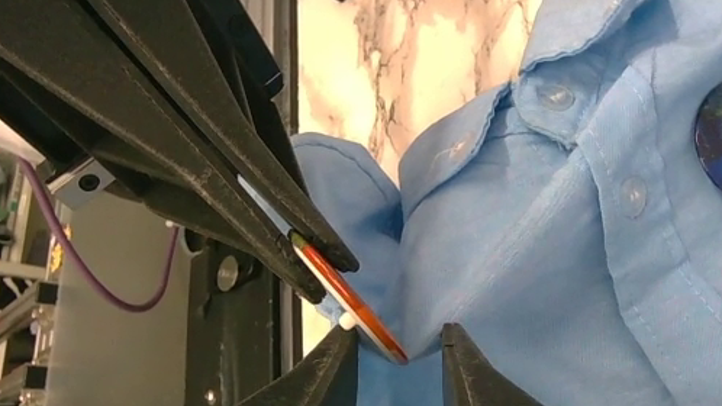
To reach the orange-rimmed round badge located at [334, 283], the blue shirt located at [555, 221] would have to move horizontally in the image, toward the left.
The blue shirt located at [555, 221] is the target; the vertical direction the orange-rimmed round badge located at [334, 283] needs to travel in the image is up.
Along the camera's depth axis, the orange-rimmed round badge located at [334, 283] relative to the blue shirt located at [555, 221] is closer.
